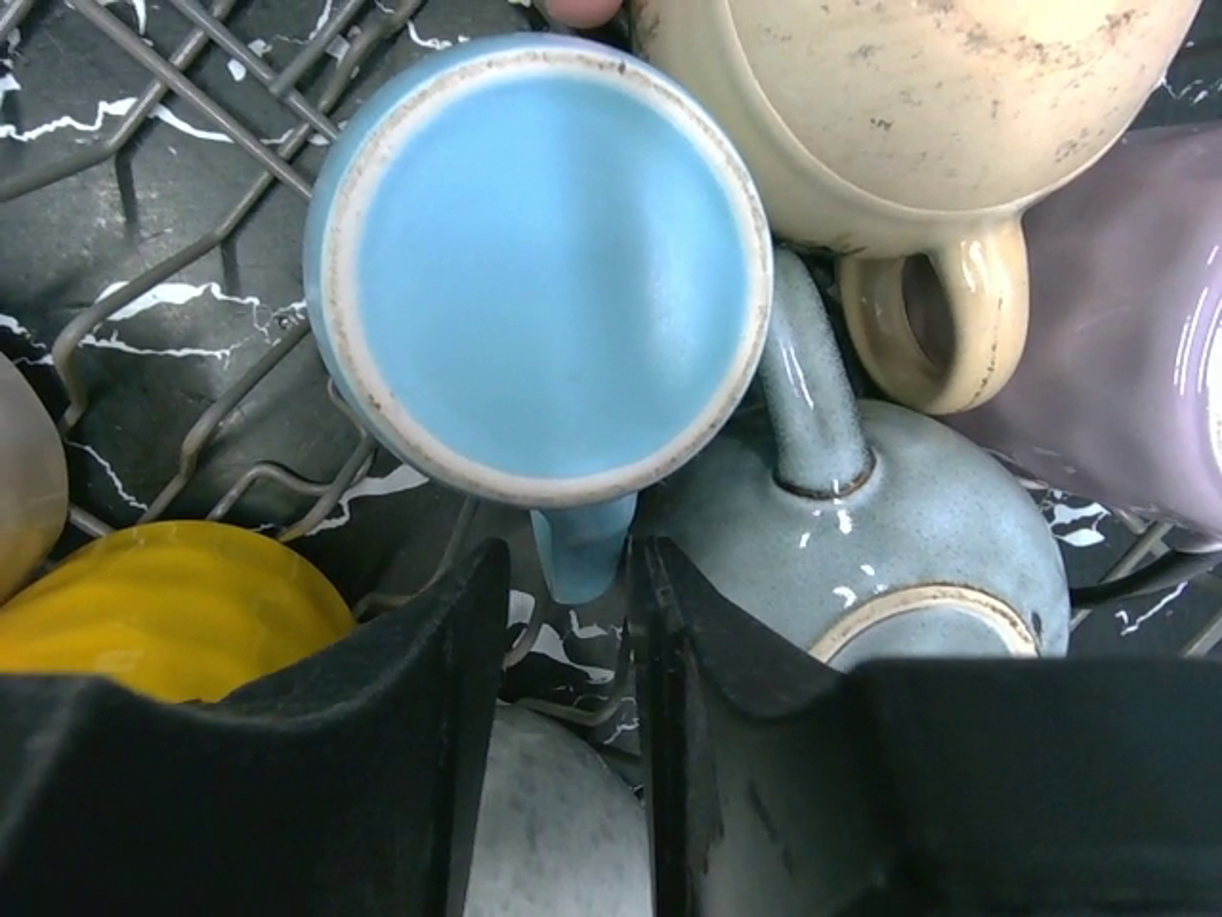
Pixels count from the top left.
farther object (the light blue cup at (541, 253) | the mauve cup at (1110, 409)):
the mauve cup
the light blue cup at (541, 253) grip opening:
2.3in
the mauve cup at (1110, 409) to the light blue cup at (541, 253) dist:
4.7in
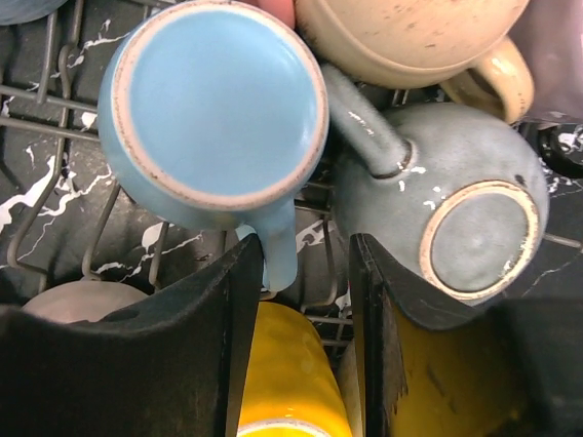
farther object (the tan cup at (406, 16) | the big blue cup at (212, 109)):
the tan cup
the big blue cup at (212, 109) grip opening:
2.4in
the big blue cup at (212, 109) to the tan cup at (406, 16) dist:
2.8in
